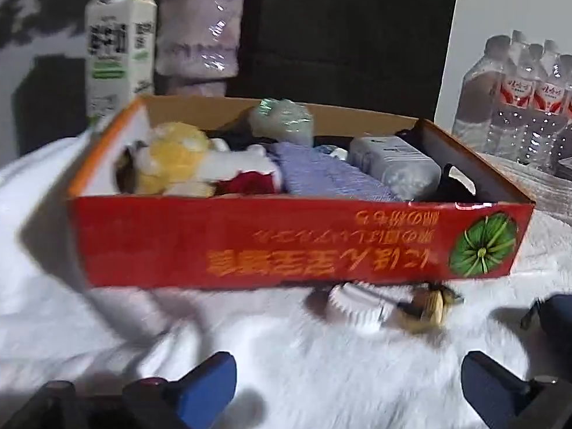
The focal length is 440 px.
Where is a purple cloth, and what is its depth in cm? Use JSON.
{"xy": [320, 173], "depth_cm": 36.1}
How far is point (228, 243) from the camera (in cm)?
26.0
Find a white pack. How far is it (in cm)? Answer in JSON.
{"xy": [396, 158], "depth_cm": 39.6}
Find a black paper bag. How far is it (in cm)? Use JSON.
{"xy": [355, 19], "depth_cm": 50.6}
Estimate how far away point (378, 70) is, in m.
0.538
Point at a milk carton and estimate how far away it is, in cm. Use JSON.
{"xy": [120, 48], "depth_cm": 43.9}
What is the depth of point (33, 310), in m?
0.239
